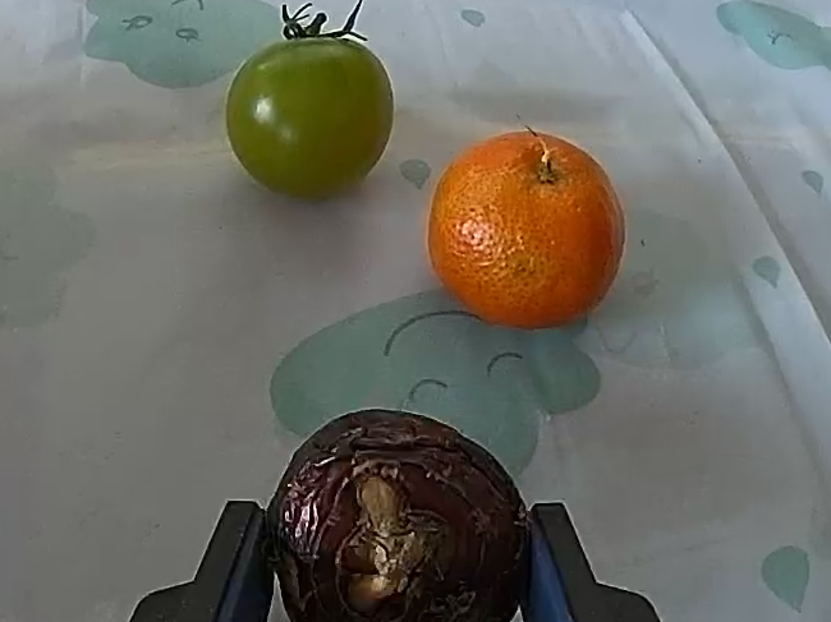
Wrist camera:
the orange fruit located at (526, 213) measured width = 38 mm
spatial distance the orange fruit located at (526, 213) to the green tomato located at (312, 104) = 48 mm
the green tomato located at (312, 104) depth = 154 mm
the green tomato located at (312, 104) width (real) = 35 mm
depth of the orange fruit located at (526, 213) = 146 mm
